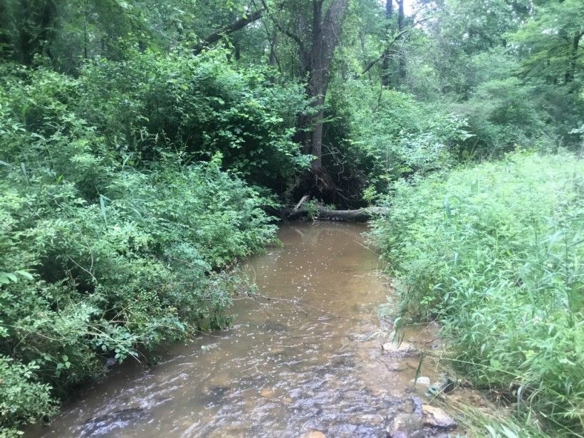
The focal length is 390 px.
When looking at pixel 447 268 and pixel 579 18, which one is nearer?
pixel 447 268

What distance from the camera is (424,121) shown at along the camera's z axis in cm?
1352

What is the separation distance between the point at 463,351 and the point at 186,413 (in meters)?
2.43

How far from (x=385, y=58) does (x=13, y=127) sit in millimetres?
15108

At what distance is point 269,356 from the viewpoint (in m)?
4.08

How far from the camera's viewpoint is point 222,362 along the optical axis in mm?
3949

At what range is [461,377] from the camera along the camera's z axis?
338 cm

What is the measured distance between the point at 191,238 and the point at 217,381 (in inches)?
97.9

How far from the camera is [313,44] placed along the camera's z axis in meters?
12.4

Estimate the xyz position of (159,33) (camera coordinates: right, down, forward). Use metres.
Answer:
(-3.30, -4.65, 9.84)

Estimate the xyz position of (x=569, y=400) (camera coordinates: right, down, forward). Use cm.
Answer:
(170, 111, 242)

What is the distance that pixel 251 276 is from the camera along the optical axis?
649 centimetres

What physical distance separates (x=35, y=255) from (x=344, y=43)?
492 inches

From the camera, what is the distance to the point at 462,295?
383 centimetres

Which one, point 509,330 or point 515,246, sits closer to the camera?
point 509,330

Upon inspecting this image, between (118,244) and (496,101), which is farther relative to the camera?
(496,101)

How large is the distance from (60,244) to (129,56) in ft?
21.0

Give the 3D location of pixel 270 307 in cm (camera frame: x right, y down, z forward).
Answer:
(-29, 119, 531)

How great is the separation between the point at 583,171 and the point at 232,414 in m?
5.43

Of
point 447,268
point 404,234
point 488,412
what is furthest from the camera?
point 404,234

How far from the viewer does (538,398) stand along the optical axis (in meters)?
2.69

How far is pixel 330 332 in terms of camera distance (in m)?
4.59

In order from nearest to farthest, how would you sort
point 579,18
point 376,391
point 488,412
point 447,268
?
point 488,412 → point 376,391 → point 447,268 → point 579,18
